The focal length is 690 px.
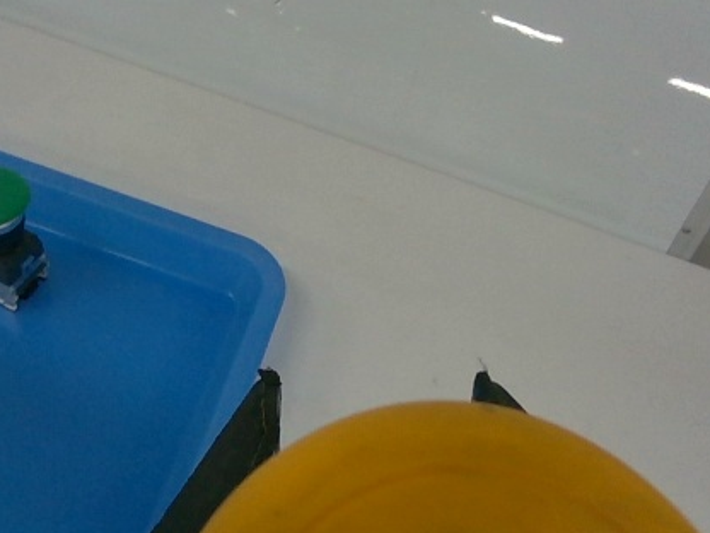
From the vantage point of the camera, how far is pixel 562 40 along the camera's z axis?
1.642 ft

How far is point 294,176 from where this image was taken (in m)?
0.486

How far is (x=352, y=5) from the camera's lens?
503 mm

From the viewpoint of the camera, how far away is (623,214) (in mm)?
555

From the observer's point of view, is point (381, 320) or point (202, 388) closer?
point (202, 388)

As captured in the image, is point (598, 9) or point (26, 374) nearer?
point (26, 374)

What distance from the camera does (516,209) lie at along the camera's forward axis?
0.526 metres

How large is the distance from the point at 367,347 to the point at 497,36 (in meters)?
0.254

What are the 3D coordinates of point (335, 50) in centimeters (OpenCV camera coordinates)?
(-1.6, -16.5, 51.9)

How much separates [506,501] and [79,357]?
330 millimetres

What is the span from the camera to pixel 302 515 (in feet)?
0.218

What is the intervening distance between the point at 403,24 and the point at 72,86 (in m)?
0.248

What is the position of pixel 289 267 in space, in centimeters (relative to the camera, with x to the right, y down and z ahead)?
(-4.2, 0.1, 43.1)

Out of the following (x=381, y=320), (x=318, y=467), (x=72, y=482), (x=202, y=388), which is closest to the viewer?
(x=318, y=467)

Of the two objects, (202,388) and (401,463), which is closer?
(401,463)

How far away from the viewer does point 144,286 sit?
392mm

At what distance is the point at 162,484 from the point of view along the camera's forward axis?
0.327 meters

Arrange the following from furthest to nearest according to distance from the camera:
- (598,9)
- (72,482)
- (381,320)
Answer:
(598,9)
(381,320)
(72,482)

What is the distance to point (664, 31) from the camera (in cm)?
49.3

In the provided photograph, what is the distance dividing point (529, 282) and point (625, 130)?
147 millimetres

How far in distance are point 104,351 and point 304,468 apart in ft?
1.046

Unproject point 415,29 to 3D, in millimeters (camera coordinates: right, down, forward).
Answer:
(44, -175, 506)

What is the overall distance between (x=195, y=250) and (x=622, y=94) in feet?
1.096
